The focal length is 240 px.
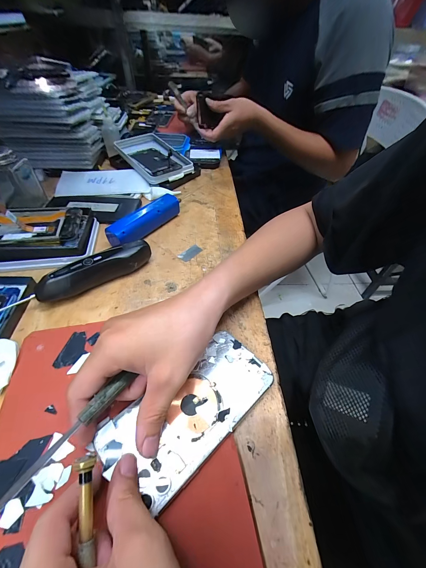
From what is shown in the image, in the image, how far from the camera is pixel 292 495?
19.2 cm

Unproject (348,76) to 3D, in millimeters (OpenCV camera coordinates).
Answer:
(285, -438, 515)

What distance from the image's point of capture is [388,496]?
247 millimetres

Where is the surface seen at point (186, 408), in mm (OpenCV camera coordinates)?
(-24, 111, 217)

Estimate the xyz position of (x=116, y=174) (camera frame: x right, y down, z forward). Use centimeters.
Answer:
(-19.5, -22.1, 49.6)

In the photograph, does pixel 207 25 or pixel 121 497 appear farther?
pixel 207 25

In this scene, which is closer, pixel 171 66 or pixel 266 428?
pixel 266 428

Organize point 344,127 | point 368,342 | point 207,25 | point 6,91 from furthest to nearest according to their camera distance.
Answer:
point 207,25 → point 344,127 → point 6,91 → point 368,342

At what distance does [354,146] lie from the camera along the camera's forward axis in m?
0.590

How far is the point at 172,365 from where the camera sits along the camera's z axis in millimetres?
188

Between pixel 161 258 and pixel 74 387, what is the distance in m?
0.217

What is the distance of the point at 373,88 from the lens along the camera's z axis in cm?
51.8

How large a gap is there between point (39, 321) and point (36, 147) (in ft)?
1.308

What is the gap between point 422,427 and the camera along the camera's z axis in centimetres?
24.1

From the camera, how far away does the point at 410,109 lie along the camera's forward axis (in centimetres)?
83.3

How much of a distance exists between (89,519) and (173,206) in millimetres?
384

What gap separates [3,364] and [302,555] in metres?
0.299

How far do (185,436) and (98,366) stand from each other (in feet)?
0.309

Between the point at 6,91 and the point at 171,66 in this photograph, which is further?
the point at 171,66

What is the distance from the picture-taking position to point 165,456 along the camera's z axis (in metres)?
0.195

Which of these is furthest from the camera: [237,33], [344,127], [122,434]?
[237,33]

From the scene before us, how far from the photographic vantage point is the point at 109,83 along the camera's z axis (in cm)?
81.8

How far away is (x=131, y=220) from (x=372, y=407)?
39.6cm
